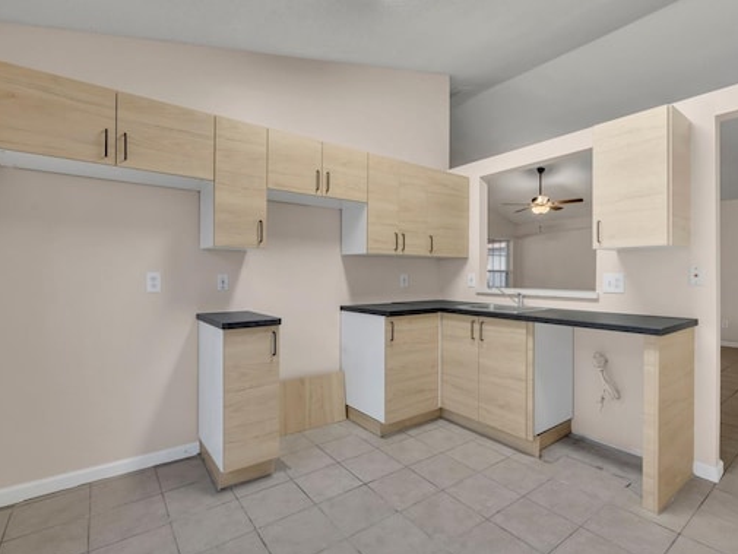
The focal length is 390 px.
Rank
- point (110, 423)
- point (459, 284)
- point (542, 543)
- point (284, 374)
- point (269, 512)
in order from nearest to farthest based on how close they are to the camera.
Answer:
point (542, 543)
point (269, 512)
point (110, 423)
point (284, 374)
point (459, 284)

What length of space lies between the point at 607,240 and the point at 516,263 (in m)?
7.58

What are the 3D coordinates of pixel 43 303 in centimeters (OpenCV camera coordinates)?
(-175, 14, 221)

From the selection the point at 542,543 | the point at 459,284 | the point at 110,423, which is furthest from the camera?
the point at 459,284

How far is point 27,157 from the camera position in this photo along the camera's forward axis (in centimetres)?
197

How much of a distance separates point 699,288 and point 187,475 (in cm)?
320

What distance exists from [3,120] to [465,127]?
4636 millimetres

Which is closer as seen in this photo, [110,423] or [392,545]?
[392,545]

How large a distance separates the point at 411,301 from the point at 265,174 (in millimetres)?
1792

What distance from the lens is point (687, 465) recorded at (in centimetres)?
209

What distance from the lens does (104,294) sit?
93.2 inches

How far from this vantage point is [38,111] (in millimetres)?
1891

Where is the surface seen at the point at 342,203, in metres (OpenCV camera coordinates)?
(-0.20, -0.58, 3.11)

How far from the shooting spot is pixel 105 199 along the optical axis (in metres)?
2.37

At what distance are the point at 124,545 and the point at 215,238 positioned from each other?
5.04 feet

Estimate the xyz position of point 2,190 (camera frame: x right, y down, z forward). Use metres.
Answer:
(-1.87, -0.44, 2.12)

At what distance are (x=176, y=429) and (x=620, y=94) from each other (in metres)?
4.86

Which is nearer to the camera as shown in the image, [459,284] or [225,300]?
[225,300]

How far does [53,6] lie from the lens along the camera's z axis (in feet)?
6.69

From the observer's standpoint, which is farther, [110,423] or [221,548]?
[110,423]

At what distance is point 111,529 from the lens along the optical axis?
189 centimetres

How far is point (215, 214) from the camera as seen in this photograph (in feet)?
7.73

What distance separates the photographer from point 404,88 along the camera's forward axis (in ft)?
11.7
